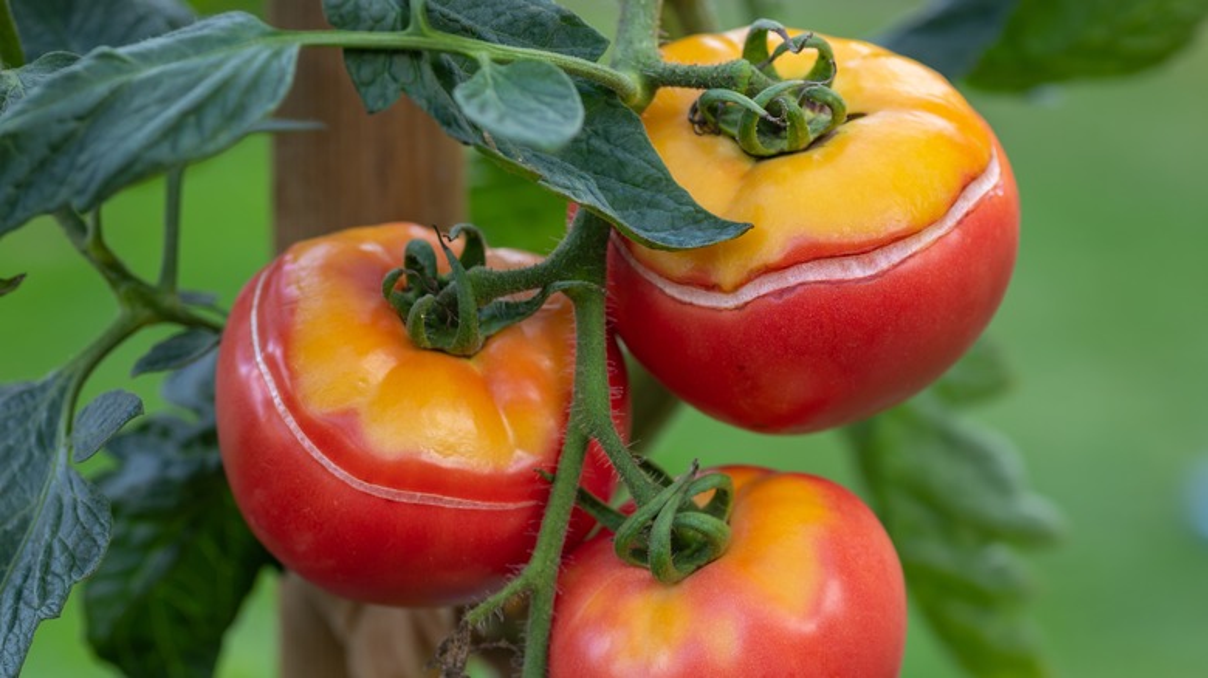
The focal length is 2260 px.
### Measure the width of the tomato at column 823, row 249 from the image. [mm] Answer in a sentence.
I'd estimate 82 mm.

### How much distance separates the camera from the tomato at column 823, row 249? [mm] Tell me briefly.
Approximately 426 mm.

